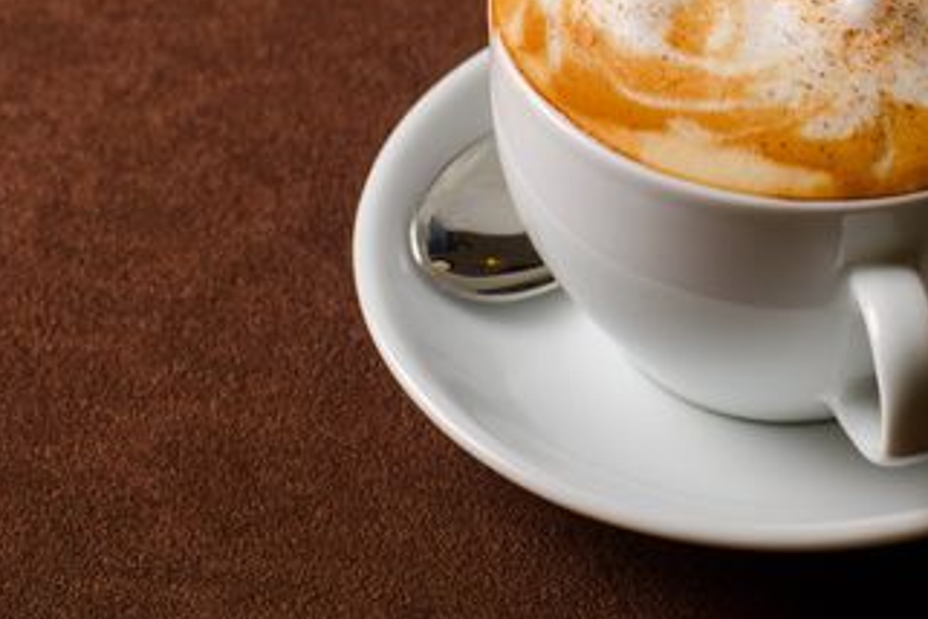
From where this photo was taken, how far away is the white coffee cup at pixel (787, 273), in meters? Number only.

0.416

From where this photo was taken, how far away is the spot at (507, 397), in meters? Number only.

0.463

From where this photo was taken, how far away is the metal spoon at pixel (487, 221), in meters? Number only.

0.495

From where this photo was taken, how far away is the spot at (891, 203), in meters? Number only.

0.408

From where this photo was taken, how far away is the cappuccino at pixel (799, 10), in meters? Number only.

0.428

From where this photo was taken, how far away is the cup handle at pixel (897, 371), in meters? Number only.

0.408

